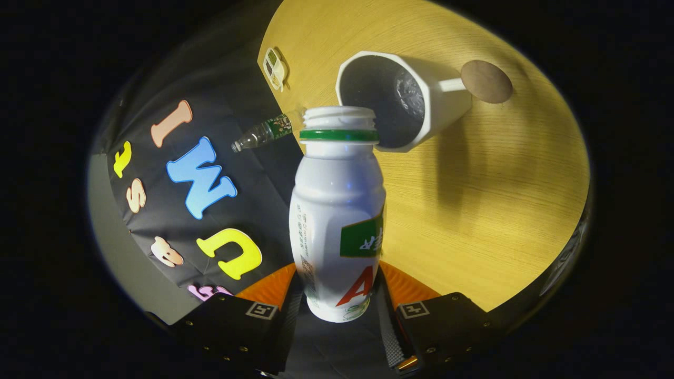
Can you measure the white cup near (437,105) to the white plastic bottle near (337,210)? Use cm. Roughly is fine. 8
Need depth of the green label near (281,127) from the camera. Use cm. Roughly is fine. 39
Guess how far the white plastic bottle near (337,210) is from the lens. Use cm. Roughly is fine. 8
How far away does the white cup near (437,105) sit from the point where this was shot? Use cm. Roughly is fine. 7
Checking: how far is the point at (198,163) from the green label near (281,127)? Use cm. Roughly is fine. 54
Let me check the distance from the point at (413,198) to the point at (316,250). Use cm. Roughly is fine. 26
